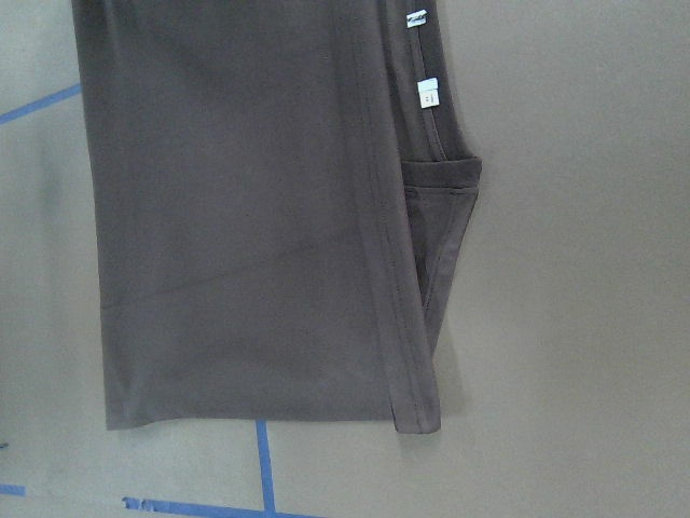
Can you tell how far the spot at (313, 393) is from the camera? 36.8 centimeters
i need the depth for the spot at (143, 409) 43.6 centimeters
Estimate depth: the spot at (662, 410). 28.0 centimeters
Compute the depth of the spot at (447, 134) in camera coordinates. 33.0 centimeters
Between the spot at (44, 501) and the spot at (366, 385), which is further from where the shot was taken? the spot at (44, 501)
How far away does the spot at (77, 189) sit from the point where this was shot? 47.9 centimeters
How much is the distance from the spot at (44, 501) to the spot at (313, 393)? 32.7 centimeters
